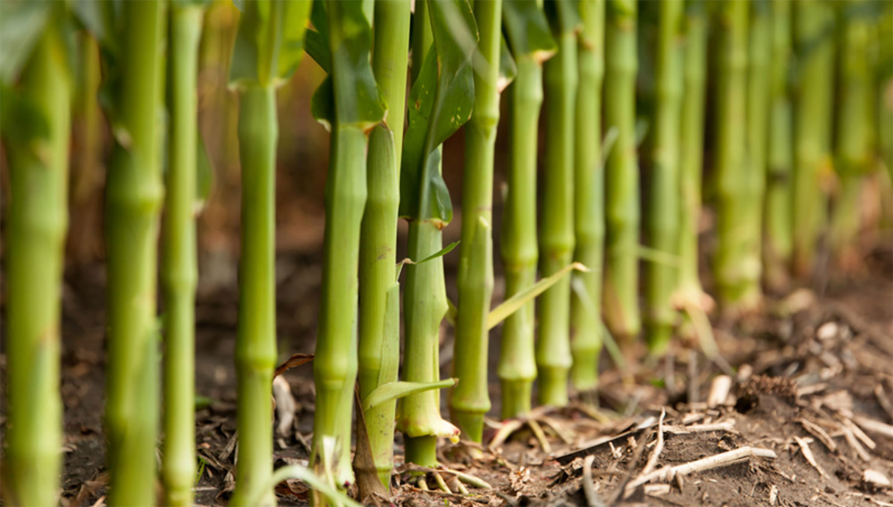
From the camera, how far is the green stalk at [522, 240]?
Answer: 32.8 inches.
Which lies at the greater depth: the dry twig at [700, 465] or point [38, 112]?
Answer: The dry twig at [700, 465].
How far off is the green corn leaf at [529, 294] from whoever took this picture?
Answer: 31.7 inches.
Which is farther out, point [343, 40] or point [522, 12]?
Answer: Point [522, 12].
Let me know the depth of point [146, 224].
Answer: 23.8 inches.
